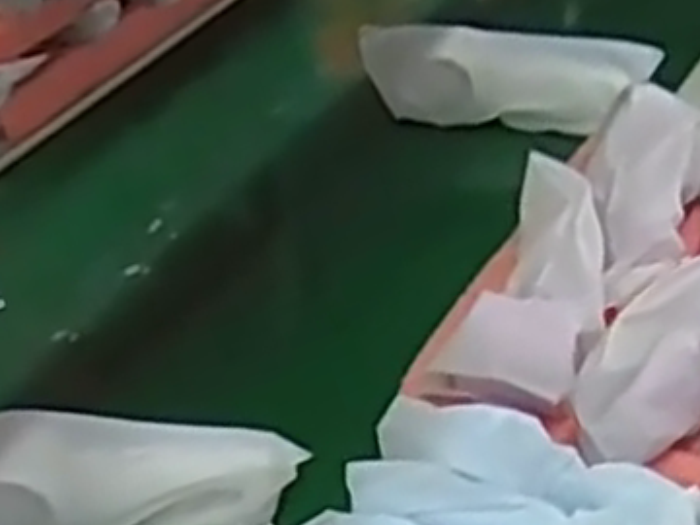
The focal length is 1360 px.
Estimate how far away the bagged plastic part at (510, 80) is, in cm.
98.5
